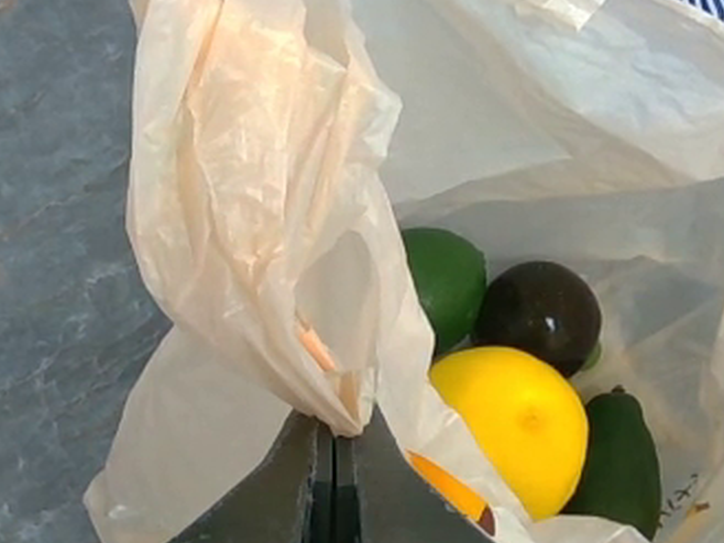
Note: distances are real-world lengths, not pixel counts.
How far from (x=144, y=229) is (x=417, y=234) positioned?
0.311 meters

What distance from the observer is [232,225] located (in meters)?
0.120

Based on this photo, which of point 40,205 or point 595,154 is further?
point 40,205

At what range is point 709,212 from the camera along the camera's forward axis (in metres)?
0.384

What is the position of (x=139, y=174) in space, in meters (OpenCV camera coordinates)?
(-0.032, -0.014, 0.123)

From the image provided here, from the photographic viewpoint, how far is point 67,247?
17.27 inches

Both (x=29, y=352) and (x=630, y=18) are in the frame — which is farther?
(x=29, y=352)

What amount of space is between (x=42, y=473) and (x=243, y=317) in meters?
0.318

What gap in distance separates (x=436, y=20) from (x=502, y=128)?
0.177 ft

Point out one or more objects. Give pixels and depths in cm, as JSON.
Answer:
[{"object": "glossy near-black round fruit", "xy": [538, 315], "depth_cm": 42.5}, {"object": "plastic bag", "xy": [599, 102], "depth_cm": 25.1}, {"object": "dark green fruit", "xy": [621, 458], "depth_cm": 40.8}, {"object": "yellow lemon", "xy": [511, 420], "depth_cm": 32.9}, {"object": "green lime", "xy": [441, 282], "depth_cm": 41.9}]

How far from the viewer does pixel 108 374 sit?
42.0 cm

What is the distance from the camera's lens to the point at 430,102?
0.271m

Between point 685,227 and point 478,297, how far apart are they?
103 mm

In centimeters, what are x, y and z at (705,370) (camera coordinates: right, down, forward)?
(15.7, 4.6, 39.7)

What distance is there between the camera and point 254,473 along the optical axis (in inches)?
4.15

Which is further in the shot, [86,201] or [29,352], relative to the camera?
[86,201]

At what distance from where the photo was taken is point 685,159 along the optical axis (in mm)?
263

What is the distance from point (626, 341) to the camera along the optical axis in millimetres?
429
